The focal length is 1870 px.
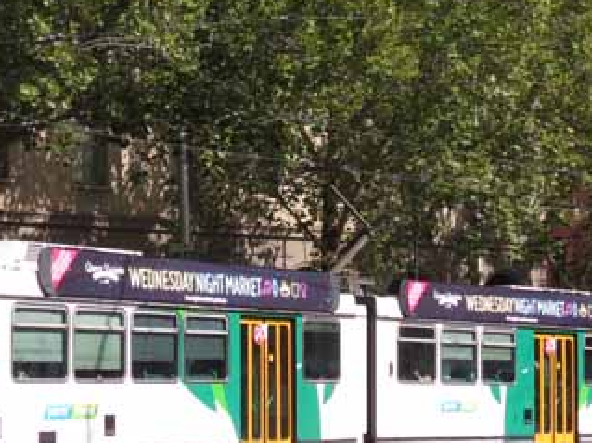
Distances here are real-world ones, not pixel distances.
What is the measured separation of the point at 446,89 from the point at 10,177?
30.2 feet

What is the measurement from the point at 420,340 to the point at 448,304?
792 mm

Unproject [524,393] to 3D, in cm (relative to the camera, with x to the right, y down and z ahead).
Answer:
(385, 291, 3156)

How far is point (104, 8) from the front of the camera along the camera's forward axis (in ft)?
99.6

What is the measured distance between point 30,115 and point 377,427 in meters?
7.77

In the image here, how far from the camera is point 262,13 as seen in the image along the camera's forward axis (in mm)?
32238

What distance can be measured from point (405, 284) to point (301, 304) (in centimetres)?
284

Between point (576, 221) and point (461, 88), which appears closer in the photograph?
point (461, 88)

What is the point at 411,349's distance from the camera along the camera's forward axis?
29.6 metres

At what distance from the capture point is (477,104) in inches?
1465

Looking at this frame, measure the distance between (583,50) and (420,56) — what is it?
4.18m

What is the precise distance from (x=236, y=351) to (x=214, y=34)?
792 centimetres

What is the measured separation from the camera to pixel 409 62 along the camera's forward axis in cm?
3507

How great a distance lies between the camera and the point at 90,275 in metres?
23.5

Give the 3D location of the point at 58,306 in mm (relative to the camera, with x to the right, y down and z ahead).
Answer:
(-2943, 1058, 23066)

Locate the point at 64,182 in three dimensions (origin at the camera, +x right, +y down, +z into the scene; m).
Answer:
(-4.98, -0.84, 39.95)

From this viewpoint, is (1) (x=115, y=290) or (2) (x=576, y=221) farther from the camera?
(2) (x=576, y=221)

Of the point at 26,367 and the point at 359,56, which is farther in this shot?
the point at 359,56

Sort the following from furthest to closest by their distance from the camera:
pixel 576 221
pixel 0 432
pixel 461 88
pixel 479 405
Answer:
1. pixel 576 221
2. pixel 461 88
3. pixel 479 405
4. pixel 0 432

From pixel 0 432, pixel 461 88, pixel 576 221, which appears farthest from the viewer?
pixel 576 221

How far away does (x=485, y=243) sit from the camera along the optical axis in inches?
1597

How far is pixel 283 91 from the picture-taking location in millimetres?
33987

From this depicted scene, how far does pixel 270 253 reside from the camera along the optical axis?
45711 millimetres
